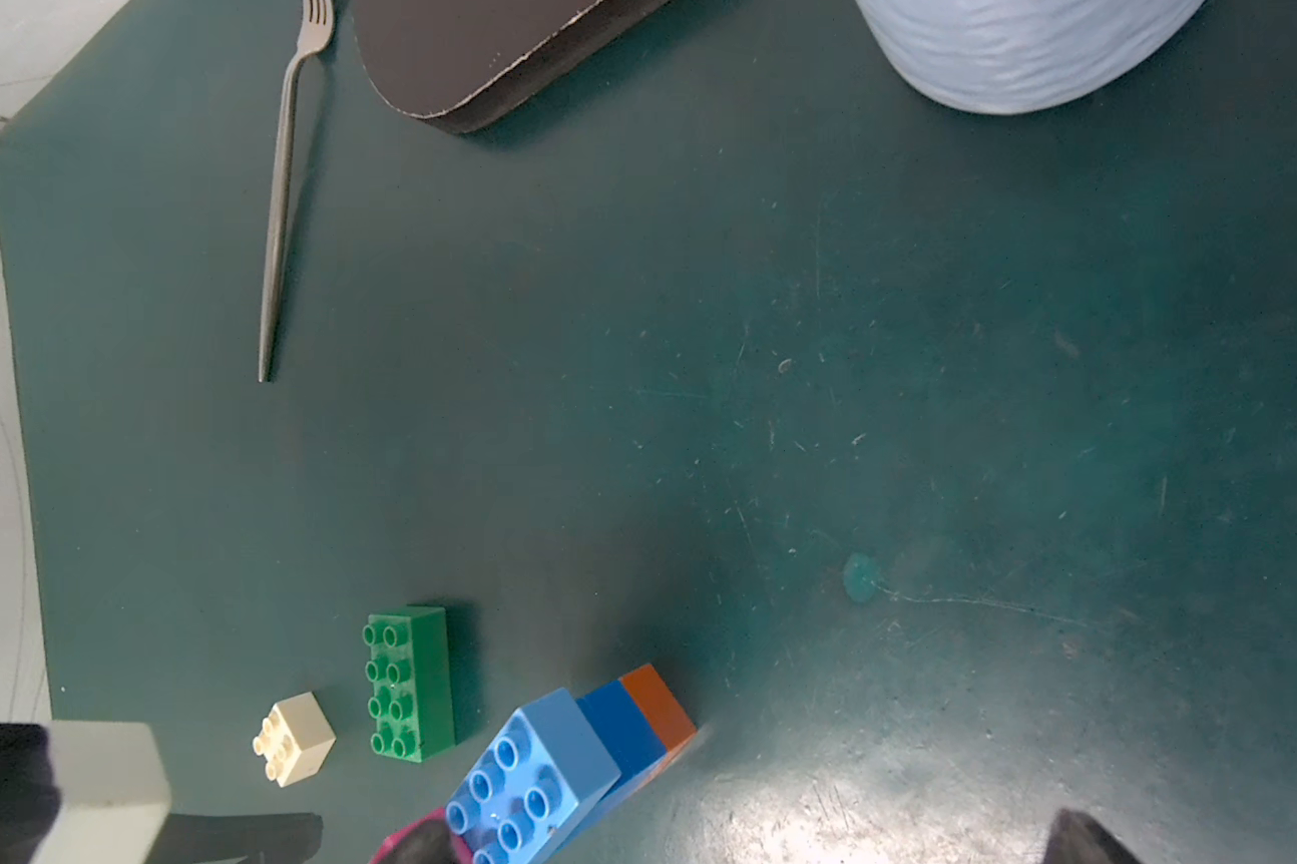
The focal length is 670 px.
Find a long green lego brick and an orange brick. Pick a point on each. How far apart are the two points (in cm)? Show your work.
Long green lego brick: pixel (411, 707), depth ≈ 32.0 cm
Orange brick: pixel (644, 682), depth ≈ 26.1 cm
Offset in the image plane ≈ 12.2 cm
Depth offset = 32.0 - 26.1 = 5.9 cm
Total distance = sqrt(offset in the image plane^2 + depth offset^2) = sqrt(12.2^2 + 5.9^2) = 13.6 cm
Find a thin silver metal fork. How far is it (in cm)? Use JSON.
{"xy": [317, 5], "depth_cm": 36.4}
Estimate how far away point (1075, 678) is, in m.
0.197
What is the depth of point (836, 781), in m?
0.234
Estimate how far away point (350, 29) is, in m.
0.356
